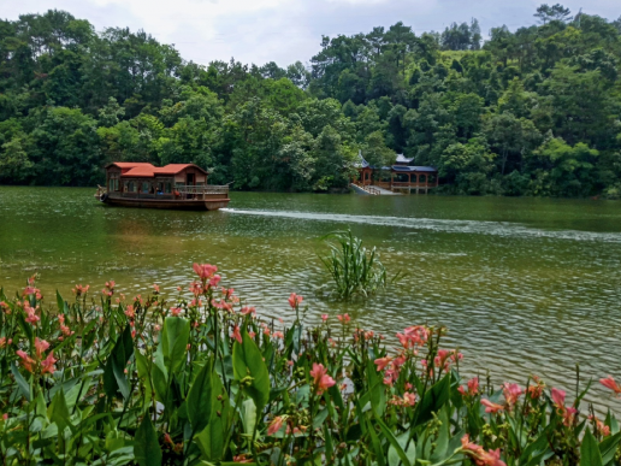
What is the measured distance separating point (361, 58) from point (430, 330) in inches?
3150

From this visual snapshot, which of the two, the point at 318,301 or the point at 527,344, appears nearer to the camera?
the point at 527,344

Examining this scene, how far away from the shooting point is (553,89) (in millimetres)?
52944

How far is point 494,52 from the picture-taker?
67.5 metres

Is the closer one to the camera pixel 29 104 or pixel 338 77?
pixel 29 104

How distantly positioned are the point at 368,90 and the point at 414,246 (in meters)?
55.5

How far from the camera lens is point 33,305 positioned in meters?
3.63

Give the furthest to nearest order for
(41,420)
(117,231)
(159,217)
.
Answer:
(159,217), (117,231), (41,420)

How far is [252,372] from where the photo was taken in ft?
6.73

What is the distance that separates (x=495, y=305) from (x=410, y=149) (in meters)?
49.5

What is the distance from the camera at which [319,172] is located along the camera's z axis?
46.8 m

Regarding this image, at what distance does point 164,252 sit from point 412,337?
1081cm

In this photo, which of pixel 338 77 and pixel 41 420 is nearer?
pixel 41 420

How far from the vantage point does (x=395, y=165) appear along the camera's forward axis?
52.2 meters

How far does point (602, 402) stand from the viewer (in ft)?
14.4

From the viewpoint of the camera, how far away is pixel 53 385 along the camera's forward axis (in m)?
2.49

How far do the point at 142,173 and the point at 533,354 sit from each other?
2466 cm

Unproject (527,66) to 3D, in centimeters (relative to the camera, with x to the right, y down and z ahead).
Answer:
(2619, -2006, 6473)

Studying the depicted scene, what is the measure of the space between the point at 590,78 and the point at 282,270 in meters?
49.8

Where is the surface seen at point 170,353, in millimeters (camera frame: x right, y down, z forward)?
(-578, 494, 2229)

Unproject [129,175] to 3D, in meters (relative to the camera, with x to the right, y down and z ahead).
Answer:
(-9.38, -3.00, 27.61)

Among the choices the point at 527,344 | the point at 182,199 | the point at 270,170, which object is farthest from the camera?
the point at 270,170

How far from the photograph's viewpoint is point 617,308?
7966 mm
